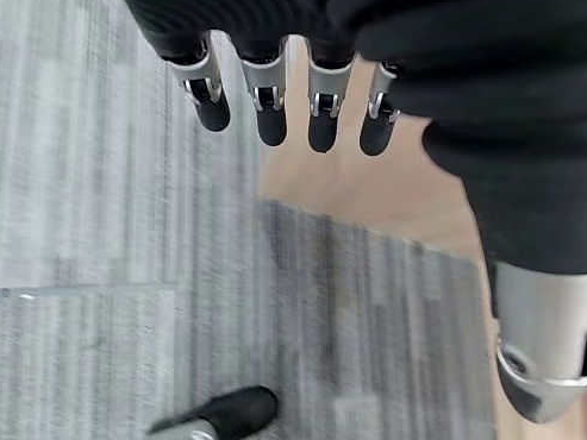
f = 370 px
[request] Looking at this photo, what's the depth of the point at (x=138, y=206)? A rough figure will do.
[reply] 59 cm
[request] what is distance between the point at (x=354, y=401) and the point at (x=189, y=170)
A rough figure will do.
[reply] 46 cm
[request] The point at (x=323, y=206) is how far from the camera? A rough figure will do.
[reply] 58 cm
